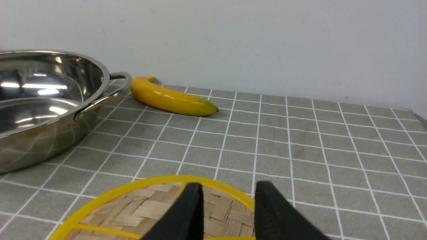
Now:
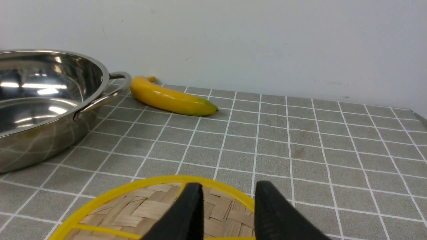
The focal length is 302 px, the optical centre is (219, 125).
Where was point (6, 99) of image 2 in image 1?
[6, 99]
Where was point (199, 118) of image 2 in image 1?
[199, 119]
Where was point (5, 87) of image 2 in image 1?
[5, 88]
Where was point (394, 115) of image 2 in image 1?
[394, 116]
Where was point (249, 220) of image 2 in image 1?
[249, 220]
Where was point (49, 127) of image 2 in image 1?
[49, 128]
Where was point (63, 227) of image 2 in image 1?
[64, 227]
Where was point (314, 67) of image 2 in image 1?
[314, 68]
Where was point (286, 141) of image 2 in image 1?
[286, 141]
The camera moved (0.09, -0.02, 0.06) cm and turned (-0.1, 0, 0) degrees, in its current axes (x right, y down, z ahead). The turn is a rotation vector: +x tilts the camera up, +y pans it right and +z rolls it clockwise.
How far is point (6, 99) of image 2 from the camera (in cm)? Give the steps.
In image 1: (6, 99)
Lens distortion: small
Without the rotation = (6, 99) rotated by (0.1, 0, 0) degrees = (6, 98)
Disparity in y = 98 - 99 = -1 px, too small to triangulate
Estimated depth: about 49.9 cm
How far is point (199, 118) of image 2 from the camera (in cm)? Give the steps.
In image 1: (199, 119)
Lens distortion: small
Without the rotation = (199, 119) rotated by (0.1, 0, 0) degrees = (199, 118)
Disparity in x = 199 - 199 = 0 px, too small to triangulate
Estimated depth: about 50.0 cm
